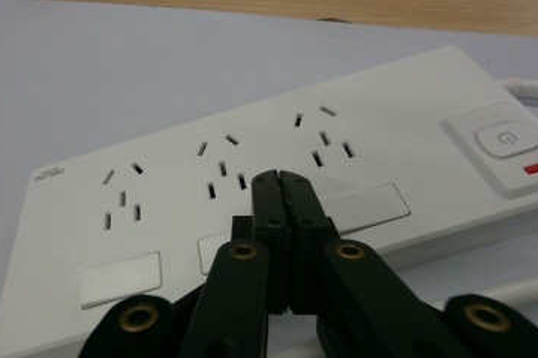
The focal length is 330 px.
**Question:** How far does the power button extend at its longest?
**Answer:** 1.9 cm

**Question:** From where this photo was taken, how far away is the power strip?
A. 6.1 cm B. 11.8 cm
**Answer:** B. 11.8 cm

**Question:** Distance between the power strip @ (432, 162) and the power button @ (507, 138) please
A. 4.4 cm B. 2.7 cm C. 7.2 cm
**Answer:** B. 2.7 cm

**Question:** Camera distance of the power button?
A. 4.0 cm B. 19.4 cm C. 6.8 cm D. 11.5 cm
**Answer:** D. 11.5 cm

